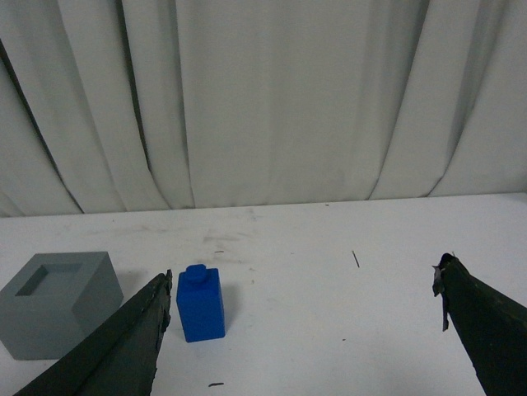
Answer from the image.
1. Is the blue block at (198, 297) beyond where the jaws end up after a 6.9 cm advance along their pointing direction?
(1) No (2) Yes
(2)
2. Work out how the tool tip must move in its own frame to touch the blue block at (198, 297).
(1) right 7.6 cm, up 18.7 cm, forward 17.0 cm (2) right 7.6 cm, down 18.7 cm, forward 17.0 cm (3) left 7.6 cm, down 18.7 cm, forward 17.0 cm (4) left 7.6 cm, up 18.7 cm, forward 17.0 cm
(3)
